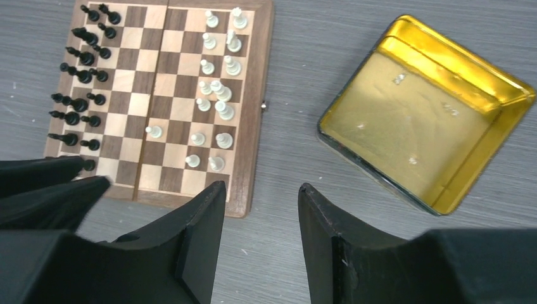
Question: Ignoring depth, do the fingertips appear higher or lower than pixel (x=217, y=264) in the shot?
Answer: higher

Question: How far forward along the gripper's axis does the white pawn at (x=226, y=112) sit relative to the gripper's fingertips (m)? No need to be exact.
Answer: 0.18 m

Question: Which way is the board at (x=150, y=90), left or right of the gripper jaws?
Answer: left

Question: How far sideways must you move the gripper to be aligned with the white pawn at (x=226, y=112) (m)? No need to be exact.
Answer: 0.04 m to the left

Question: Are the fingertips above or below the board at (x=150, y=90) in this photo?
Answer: below

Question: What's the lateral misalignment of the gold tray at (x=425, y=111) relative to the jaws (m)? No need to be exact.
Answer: 0.21 m to the right

